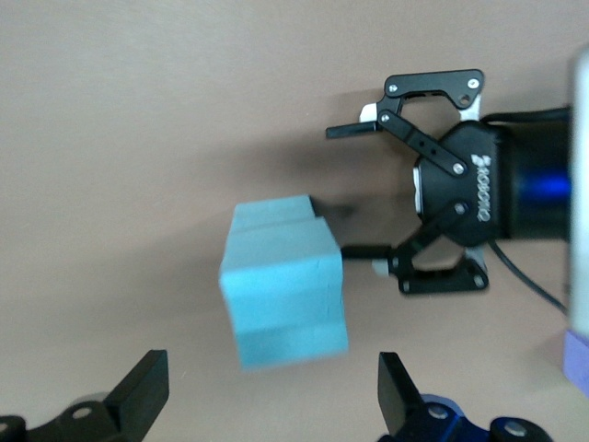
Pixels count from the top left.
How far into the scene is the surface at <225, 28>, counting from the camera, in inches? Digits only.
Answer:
9.7
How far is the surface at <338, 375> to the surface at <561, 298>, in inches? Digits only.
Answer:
9.5
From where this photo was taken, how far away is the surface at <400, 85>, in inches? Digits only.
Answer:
8.4
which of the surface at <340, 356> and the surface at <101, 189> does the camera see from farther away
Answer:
surface at <340, 356>
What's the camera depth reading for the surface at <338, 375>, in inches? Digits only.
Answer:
14.6
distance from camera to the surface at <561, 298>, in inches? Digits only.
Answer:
14.2
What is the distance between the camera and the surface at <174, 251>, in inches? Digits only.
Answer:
11.8
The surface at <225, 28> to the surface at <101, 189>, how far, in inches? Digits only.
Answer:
6.0
